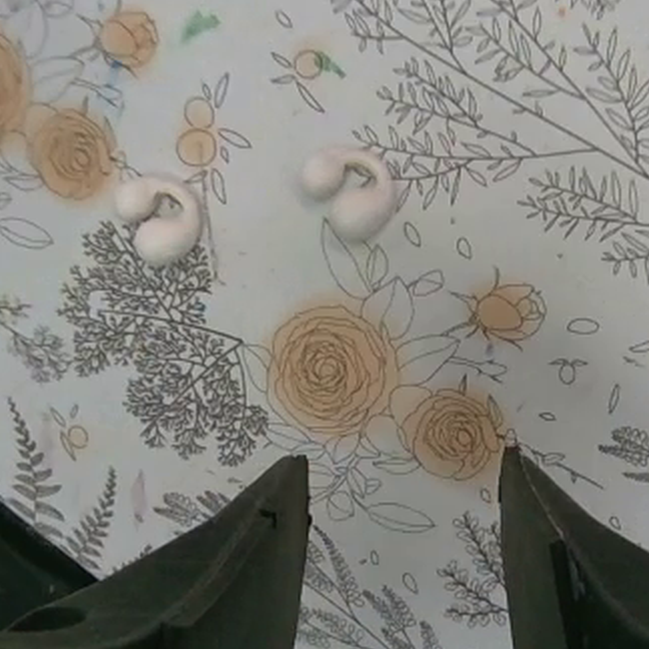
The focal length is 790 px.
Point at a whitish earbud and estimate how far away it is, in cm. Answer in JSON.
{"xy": [359, 213], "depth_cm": 21.5}
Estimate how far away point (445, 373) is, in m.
0.23
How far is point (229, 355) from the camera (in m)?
0.24
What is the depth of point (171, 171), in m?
0.24
